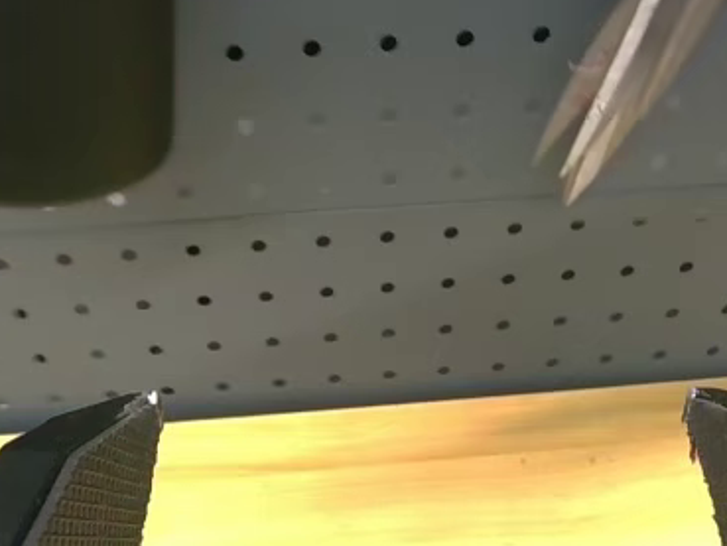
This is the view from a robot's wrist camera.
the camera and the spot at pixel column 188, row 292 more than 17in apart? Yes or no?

no

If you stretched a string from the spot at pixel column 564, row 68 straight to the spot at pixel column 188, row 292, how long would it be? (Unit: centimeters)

About 15.6cm, straight-line.

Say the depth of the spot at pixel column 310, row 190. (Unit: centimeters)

The spot at pixel column 310, row 190 sits about 27.1cm away.

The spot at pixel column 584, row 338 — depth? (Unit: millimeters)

I'd say 324mm.

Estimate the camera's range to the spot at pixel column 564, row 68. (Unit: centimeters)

Looks like 24.5cm.

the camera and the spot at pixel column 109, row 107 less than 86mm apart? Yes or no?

no

